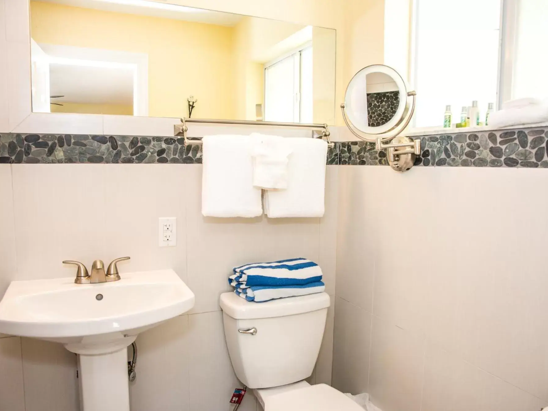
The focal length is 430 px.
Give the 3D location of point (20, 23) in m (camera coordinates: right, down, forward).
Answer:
(-0.87, -0.63, 1.46)

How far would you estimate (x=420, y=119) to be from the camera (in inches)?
69.0

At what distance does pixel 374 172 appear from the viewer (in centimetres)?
176

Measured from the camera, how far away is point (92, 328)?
1197 millimetres

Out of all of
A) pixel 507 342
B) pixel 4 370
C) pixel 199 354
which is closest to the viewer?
pixel 507 342

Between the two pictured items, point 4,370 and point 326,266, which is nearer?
point 4,370

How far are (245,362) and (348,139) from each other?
1051 mm

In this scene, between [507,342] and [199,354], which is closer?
[507,342]

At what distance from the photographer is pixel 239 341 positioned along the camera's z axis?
167cm

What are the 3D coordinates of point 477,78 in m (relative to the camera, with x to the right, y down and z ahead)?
(0.78, -0.49, 1.65)

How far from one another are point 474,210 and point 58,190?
1416 millimetres

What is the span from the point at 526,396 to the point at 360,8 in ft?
5.13

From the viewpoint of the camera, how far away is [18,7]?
145cm

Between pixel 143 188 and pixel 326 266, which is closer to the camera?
pixel 143 188

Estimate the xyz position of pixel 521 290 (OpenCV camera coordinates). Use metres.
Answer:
(0.68, 0.23, 1.18)

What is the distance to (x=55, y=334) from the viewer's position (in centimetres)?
117

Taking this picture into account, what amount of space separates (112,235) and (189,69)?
0.72m

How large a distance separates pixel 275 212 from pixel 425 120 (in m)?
0.72

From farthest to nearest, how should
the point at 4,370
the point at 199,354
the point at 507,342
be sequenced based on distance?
1. the point at 199,354
2. the point at 4,370
3. the point at 507,342

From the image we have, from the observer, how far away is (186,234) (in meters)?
1.74

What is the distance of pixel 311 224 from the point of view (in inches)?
78.0

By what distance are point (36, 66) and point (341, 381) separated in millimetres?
1832

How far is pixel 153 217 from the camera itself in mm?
1683
